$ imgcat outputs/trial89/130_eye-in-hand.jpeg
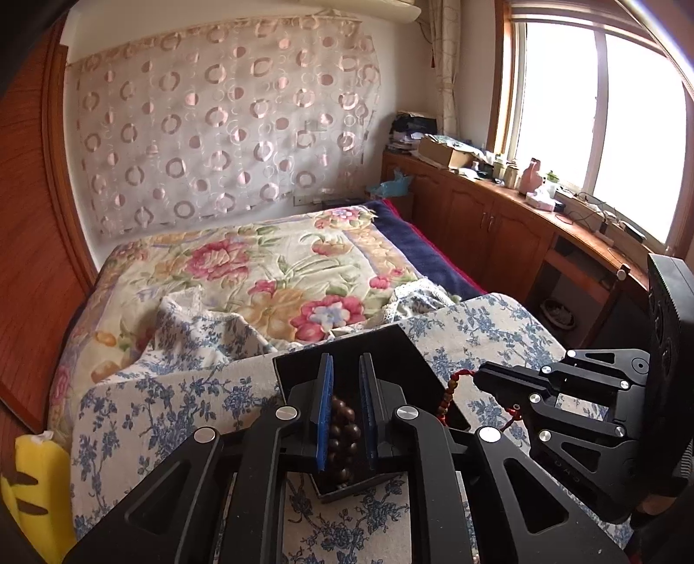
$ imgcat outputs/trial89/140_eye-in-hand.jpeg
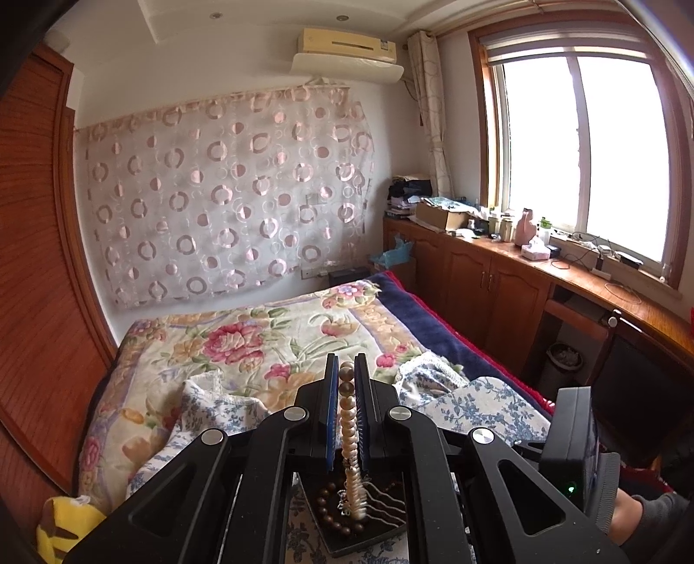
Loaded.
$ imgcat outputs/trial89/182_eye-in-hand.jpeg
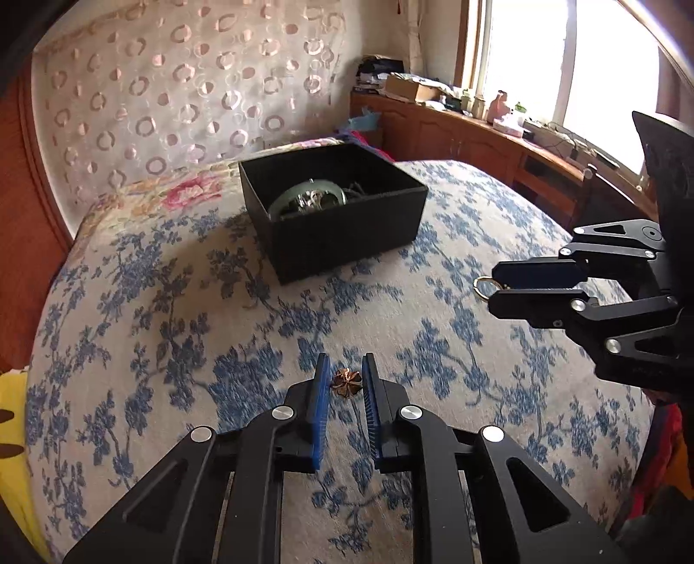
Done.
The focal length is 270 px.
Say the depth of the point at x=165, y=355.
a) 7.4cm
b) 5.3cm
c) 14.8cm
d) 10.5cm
c
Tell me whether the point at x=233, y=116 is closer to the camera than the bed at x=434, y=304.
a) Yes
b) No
b
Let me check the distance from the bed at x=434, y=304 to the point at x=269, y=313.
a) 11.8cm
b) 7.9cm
a
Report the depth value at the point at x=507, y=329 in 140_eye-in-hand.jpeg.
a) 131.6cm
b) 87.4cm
a
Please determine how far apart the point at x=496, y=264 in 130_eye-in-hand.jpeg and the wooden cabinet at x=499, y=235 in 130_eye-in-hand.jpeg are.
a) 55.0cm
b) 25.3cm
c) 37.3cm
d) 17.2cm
d
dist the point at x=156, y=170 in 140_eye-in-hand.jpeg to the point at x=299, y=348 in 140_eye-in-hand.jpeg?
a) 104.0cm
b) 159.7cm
b
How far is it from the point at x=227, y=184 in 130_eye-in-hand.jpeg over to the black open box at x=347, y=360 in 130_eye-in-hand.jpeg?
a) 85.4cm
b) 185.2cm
b
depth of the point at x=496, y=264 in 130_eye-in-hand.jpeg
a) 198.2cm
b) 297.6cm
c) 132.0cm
c
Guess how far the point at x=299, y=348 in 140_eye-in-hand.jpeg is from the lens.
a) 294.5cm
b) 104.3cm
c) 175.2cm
b
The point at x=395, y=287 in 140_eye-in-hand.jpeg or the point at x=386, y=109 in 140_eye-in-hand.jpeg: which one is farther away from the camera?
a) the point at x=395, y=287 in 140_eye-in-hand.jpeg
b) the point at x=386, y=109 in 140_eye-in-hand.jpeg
b
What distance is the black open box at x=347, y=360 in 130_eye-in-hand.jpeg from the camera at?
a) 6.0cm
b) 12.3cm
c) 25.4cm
c
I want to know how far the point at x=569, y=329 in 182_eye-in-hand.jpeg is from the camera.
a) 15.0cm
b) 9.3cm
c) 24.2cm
b
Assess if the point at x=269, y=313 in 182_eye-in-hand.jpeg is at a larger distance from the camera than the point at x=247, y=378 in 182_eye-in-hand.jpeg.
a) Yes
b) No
a
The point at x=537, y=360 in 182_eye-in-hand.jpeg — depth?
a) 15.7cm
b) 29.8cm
a
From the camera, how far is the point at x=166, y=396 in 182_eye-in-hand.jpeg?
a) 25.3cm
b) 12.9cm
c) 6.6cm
b
